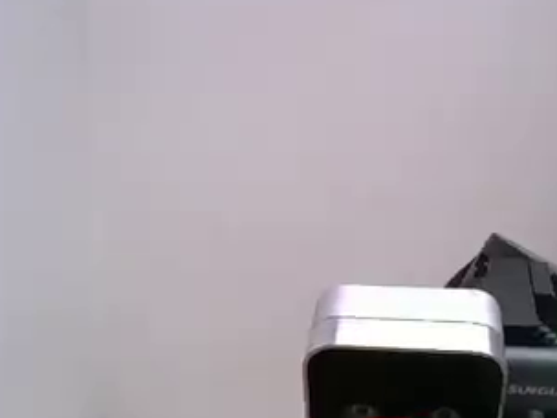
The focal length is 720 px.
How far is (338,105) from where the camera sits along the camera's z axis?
89.0cm

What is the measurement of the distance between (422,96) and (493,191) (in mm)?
147

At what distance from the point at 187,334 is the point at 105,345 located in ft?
0.389

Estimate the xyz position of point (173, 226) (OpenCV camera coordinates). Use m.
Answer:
(-0.133, 0.024, 0.968)

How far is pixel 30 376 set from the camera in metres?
0.878

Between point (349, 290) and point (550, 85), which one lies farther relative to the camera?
point (550, 85)

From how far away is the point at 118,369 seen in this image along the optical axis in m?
1.034

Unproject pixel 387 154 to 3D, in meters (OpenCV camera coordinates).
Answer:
(0.136, -0.067, 0.891)

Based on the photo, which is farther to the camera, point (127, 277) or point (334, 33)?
point (127, 277)

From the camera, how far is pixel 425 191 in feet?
2.922

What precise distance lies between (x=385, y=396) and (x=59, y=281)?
0.837 m

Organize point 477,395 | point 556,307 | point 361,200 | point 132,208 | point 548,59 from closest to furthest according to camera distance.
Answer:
point 477,395 → point 556,307 → point 548,59 → point 361,200 → point 132,208

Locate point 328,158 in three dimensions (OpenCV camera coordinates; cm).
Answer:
(6.5, -6.2, 90.7)

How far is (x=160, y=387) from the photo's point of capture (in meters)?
1.031

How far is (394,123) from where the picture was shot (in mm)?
880

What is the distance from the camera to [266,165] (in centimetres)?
92.6

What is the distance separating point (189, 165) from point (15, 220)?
21.7cm

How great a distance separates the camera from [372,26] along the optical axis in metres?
0.861

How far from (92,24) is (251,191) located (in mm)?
272

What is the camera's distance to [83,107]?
3.134 ft

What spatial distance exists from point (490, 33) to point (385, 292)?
746 mm

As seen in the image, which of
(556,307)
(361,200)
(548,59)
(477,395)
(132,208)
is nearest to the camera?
(477,395)

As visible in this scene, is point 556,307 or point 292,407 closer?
point 556,307
